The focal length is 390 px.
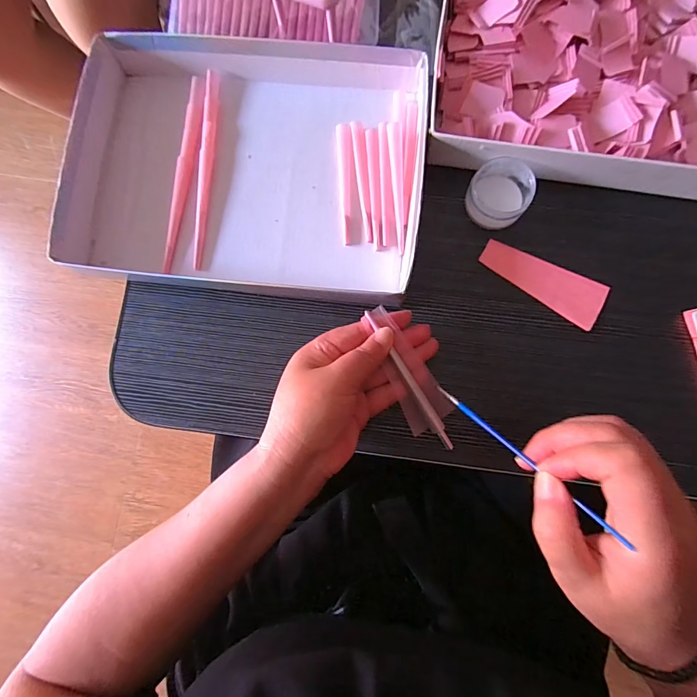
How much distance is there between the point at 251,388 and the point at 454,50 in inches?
13.66

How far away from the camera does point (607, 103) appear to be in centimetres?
32.6

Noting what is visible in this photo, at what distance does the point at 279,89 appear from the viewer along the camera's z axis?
0.36 meters

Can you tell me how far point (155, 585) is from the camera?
0.807 feet

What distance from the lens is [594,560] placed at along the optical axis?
204 mm

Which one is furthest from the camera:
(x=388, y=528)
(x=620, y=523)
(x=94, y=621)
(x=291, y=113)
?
(x=291, y=113)

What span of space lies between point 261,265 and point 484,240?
0.20 meters

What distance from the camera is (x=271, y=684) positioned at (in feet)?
0.60

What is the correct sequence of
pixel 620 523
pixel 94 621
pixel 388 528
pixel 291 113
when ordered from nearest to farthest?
pixel 620 523
pixel 94 621
pixel 388 528
pixel 291 113

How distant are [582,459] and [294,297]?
24.2 centimetres

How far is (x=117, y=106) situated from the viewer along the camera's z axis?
0.36m

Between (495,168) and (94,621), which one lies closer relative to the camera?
(94,621)

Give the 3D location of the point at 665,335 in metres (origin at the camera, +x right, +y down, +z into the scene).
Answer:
(0.270, -0.011, 0.329)

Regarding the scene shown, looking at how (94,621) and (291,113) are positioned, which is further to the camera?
(291,113)

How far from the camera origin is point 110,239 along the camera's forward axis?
356mm

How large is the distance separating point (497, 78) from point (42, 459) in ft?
3.58

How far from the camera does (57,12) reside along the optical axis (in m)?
0.44

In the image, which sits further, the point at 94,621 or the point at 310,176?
the point at 310,176

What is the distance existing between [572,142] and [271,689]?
16.45 inches

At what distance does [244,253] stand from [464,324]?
0.20m

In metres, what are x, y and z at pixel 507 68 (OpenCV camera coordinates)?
(0.135, -0.237, 0.328)

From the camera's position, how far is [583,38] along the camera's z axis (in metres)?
0.33

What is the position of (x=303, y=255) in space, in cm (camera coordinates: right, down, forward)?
(-4.0, -8.3, 34.4)
